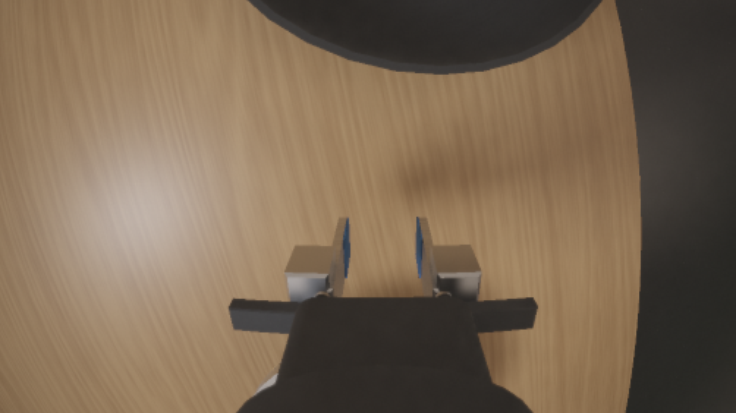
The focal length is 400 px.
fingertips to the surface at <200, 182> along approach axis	34 millimeters
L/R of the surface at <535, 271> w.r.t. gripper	right
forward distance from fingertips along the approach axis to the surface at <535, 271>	45 millimeters
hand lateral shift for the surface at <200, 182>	95 millimeters left
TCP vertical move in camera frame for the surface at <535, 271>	down
